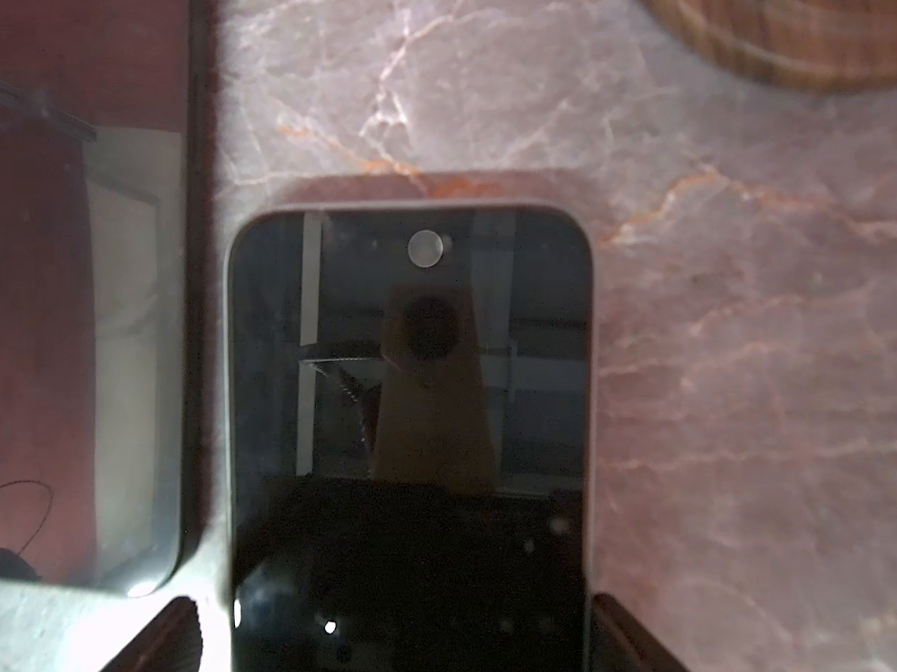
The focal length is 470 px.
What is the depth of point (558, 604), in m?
0.09
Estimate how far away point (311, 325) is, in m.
0.09
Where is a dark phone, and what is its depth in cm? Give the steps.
Pixel: (411, 401)
Endpoints: (233, 497), (583, 495)
Apparent size = √((583 - 233)² + (497 - 495)²) = 350 px
Actual size ≈ 6.8 cm
Distance from the camera = focal length × actual size / apparent size = 470 × 6.8 / 350 = 9.1 cm
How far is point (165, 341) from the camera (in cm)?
9.7
